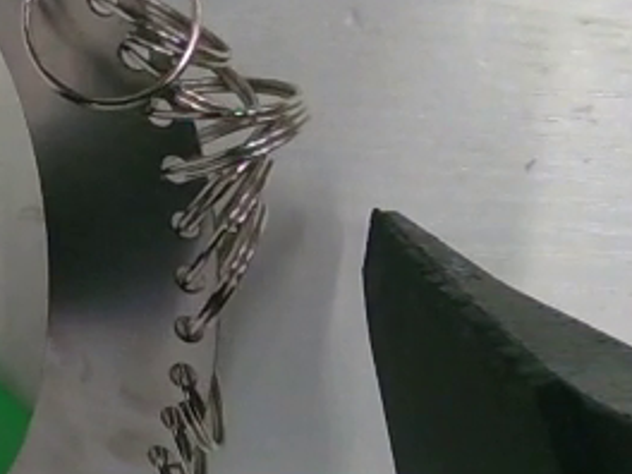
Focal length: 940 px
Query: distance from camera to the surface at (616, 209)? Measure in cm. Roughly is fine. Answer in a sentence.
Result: The estimated depth of the surface at (616, 209) from the camera is 17 cm.
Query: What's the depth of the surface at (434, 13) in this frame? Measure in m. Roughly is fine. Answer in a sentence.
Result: From the viewpoint of this photo, the surface at (434, 13) is 0.16 m away.
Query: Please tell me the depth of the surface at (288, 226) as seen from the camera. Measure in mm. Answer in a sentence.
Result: In camera coordinates, the surface at (288, 226) has a depth of 169 mm.
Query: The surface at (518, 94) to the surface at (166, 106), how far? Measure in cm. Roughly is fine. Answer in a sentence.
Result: The vector from the surface at (518, 94) to the surface at (166, 106) has a length of 7 cm.
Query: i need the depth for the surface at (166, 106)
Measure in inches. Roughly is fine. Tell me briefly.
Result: The surface at (166, 106) sits 5 in from the camera.
